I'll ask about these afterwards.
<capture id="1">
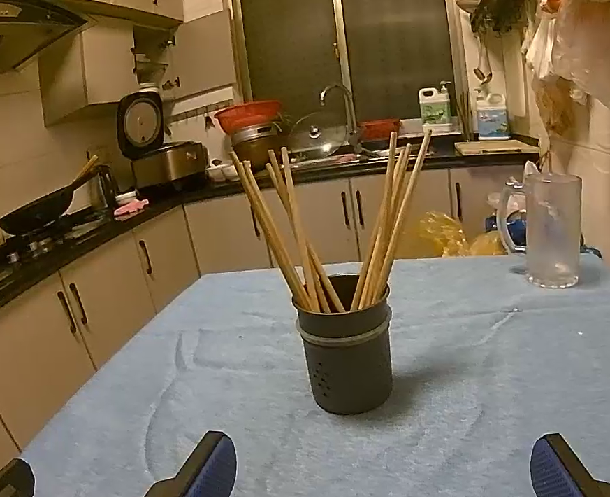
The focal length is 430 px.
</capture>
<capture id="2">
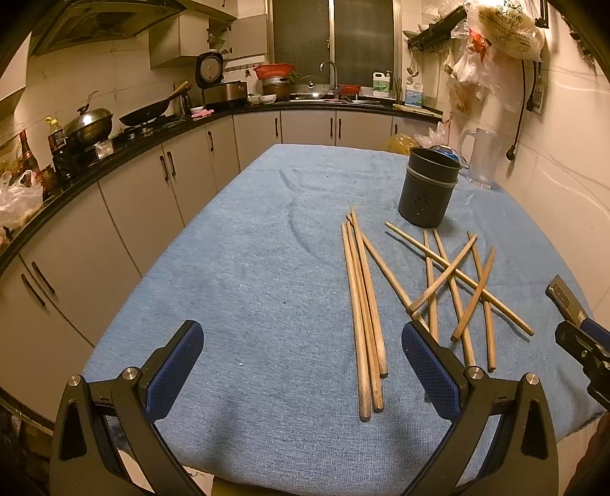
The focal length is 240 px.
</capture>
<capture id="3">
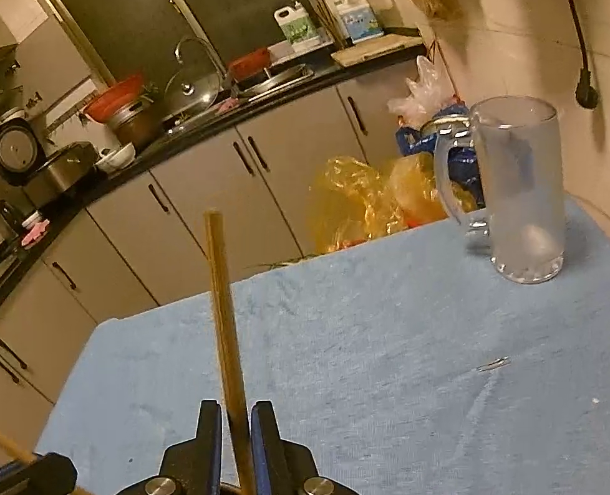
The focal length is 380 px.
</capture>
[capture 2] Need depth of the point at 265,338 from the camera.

184 mm

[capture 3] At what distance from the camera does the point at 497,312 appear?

303 mm

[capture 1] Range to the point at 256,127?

1963 mm

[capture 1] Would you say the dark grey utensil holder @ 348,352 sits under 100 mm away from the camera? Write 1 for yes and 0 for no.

0

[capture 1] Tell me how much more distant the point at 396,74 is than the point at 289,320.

1460 mm

